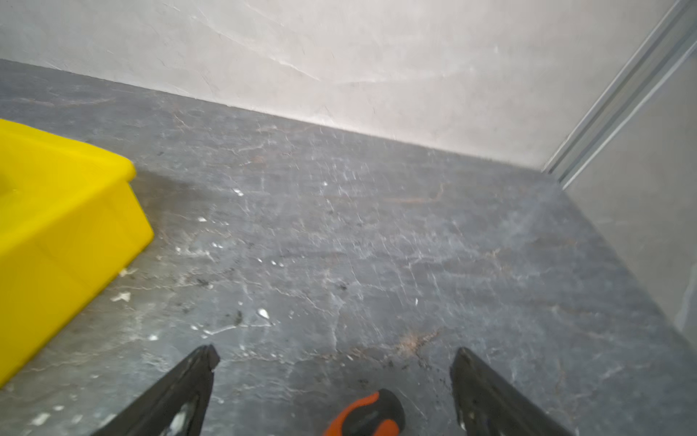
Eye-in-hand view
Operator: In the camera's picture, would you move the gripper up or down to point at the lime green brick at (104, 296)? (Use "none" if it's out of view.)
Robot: none
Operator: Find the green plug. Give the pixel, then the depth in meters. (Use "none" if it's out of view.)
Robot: none
